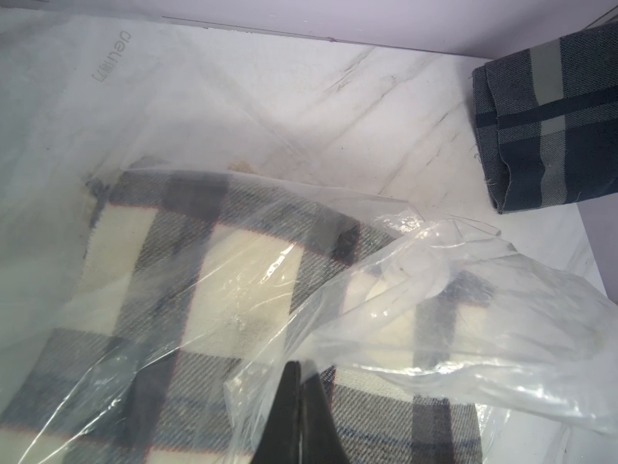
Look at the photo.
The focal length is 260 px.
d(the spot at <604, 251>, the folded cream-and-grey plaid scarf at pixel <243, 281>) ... 28.5 inches
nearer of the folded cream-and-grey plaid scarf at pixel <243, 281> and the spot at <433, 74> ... the folded cream-and-grey plaid scarf at pixel <243, 281>
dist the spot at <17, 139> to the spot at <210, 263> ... 8.6 inches
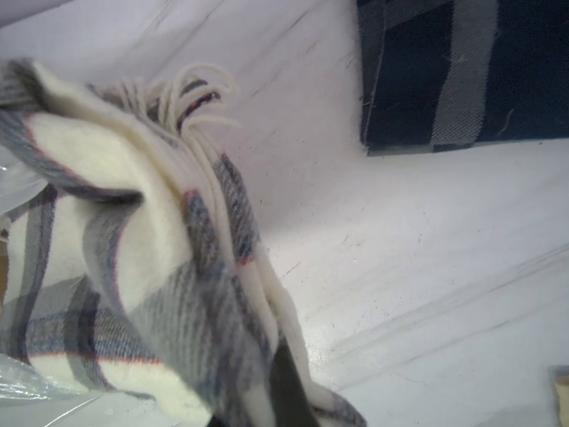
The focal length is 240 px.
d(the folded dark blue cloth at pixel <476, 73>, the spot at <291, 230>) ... 8.3 inches
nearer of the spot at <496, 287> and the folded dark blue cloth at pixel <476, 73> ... the folded dark blue cloth at pixel <476, 73>
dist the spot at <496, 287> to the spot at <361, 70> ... 10.0 inches
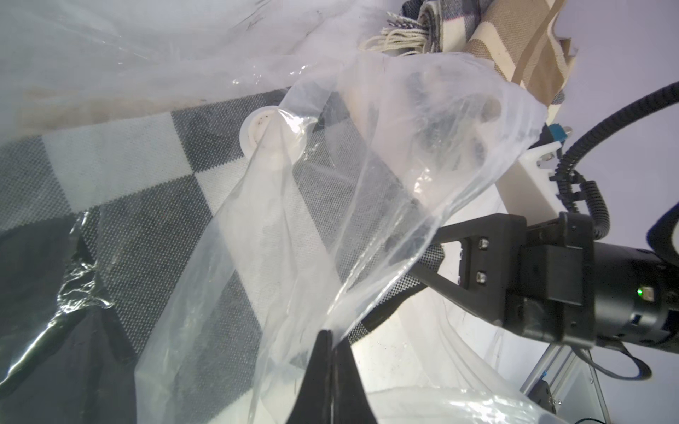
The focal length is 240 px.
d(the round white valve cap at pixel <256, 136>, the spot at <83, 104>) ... 5.5 inches
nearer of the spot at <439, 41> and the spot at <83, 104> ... the spot at <83, 104>
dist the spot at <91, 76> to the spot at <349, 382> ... 11.6 inches
